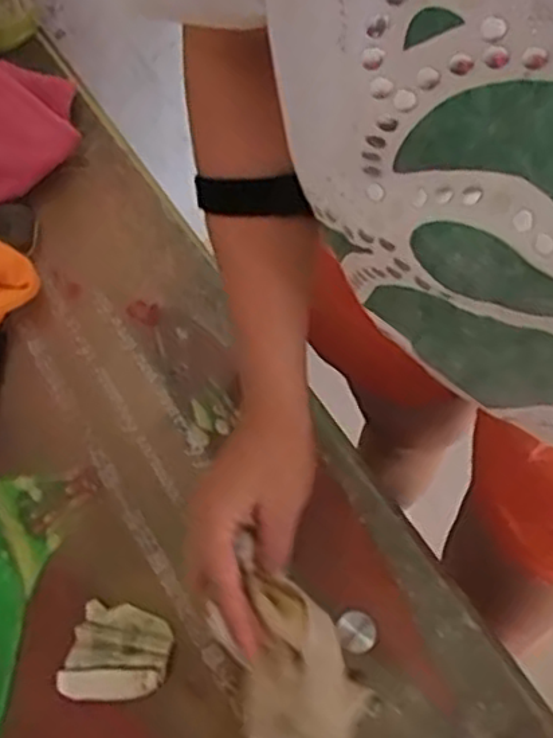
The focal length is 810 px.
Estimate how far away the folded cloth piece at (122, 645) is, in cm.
51.6
